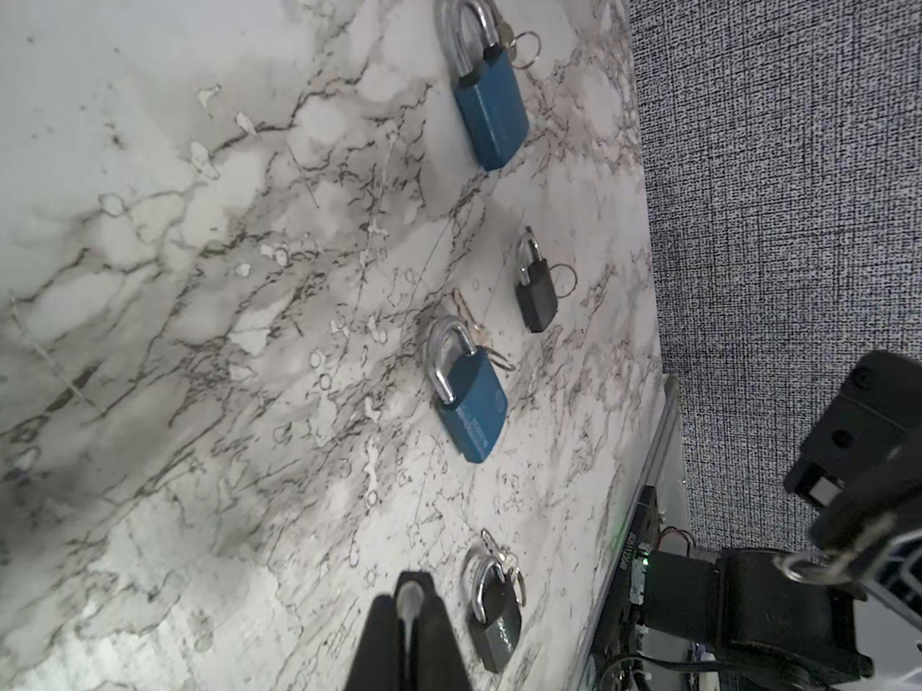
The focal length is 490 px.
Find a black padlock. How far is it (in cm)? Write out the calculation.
Location: (536, 291)
Edge pixels: (521, 238), (545, 328)
Size in pixels = √((545 - 521)² + (328 - 238)²) = 93 px
Actual size ≈ 5.0 cm
Depth = focal length · actual size / size in pixels = 490 · 5.0 / 93 = 26.3 cm
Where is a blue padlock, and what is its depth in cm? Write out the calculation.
Location: (472, 403)
Edge pixels: (436, 320), (491, 450)
Size in pixels = √((491 - 436)² + (450 - 320)²) = 141 px
Actual size ≈ 6.4 cm
Depth = focal length · actual size / size in pixels = 490 · 6.4 / 141 = 22.2 cm
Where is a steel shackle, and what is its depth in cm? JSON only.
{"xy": [448, 325], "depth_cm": 20.5}
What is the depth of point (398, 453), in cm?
19.3
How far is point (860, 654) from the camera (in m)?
0.332
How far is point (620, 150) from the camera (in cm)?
45.2
